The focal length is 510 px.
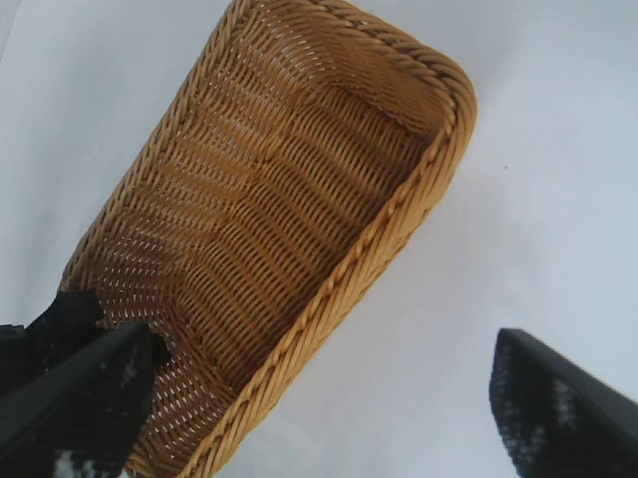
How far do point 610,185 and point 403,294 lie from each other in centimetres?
12.7

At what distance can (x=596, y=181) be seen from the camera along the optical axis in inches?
10.58

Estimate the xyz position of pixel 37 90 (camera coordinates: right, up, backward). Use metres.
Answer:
(-0.300, 0.145, -0.543)

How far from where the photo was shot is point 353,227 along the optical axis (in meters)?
0.333

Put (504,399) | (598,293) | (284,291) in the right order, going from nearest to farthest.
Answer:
(504,399)
(598,293)
(284,291)

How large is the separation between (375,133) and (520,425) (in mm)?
253

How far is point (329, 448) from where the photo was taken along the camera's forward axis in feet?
1.059

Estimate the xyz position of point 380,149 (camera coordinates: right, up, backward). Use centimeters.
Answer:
(3.8, 5.1, -33.4)

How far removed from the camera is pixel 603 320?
0.835 ft

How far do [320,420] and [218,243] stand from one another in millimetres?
150

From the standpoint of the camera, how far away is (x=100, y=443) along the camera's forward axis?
0.315 feet

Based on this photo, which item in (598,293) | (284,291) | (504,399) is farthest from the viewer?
(284,291)

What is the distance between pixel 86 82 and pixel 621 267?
0.482 m

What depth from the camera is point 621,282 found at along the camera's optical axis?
254 millimetres

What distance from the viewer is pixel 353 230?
0.333m

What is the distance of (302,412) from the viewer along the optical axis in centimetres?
33.8

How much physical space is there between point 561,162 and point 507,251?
5.6cm

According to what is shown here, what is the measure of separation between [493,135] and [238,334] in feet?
0.712

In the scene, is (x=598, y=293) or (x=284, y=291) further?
(x=284, y=291)

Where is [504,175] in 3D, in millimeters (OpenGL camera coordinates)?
(105, 30, -297)

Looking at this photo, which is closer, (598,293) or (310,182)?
(598,293)

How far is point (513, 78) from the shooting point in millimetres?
303
